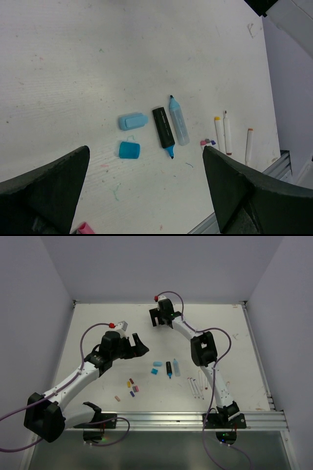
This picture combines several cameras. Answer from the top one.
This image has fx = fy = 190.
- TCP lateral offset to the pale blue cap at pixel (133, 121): left 3.3cm
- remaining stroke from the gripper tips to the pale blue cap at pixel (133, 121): 12.1cm
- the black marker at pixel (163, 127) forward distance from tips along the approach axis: 13.8cm
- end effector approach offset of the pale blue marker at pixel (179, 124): 15.6cm
